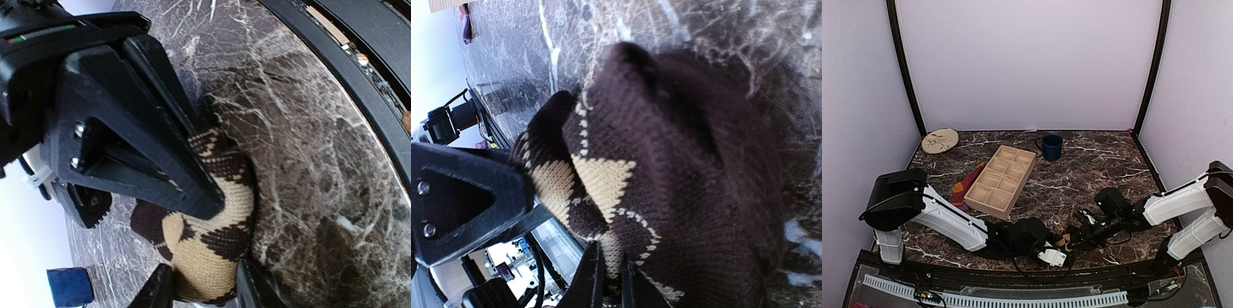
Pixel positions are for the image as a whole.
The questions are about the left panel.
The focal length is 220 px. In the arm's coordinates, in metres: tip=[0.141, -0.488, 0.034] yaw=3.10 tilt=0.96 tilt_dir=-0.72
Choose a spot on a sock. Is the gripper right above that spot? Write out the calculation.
Sock: pixel (208, 250)
Going straight down, the gripper lands at: (204, 269)
Gap right in the image ≈ 0.003 m
Gap up in the image ≈ 0.010 m
Image right, in the arm's axes = (cos(yaw), sin(yaw)) = (cos(3.10), sin(3.10)) = (-0.999, 0.042)
Image up, in the arm's axes = (-sin(yaw), cos(yaw)) = (-0.042, -0.999)
Move = gap right * image right + gap up * image up = 0.003 * (-0.999, 0.042) + 0.010 * (-0.042, -0.999) = (-0.003, -0.010) m
Goal = tip + move = (0.141, -0.488) + (-0.003, -0.010) = (0.138, -0.498) m
Distance to move = sqrt((-0.003)^2 + (-0.010)^2) = 0.010 m
Lined up (within 0.02 m)? 0.010 < 0.02, so yes
